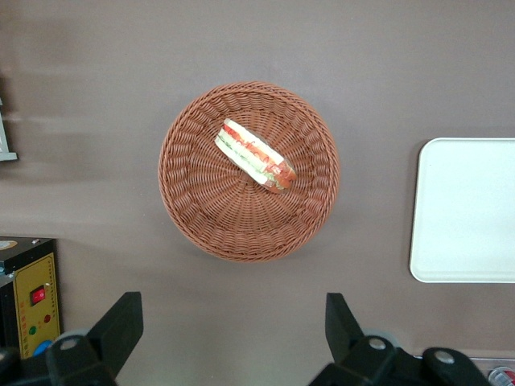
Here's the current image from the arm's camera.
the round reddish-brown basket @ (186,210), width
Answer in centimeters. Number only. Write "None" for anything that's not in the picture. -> 28.9
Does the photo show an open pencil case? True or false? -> false
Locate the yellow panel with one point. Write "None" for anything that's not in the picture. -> (28,297)
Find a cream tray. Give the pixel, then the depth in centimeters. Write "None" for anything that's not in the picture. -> (467,210), 56.1 centimeters
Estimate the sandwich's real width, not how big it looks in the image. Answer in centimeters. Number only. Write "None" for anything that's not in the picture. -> 5.1
